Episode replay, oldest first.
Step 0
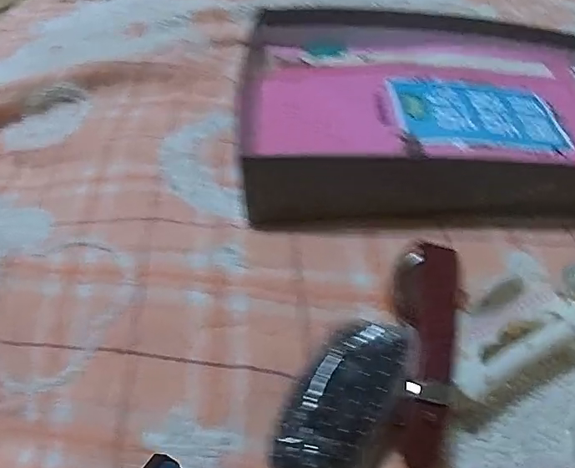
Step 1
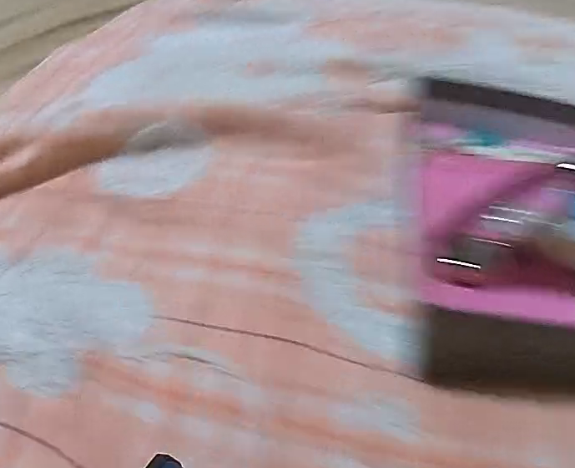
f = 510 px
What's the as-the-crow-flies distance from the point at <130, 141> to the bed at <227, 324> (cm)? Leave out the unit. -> 16.5
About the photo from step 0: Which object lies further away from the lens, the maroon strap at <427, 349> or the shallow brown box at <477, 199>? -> shallow brown box
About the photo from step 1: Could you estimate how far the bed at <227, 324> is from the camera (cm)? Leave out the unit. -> 22.0
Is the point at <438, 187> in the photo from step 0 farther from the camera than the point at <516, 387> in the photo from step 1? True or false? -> True
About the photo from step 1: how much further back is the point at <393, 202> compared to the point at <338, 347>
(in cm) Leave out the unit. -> 7.7
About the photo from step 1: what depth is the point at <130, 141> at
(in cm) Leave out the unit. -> 32.6
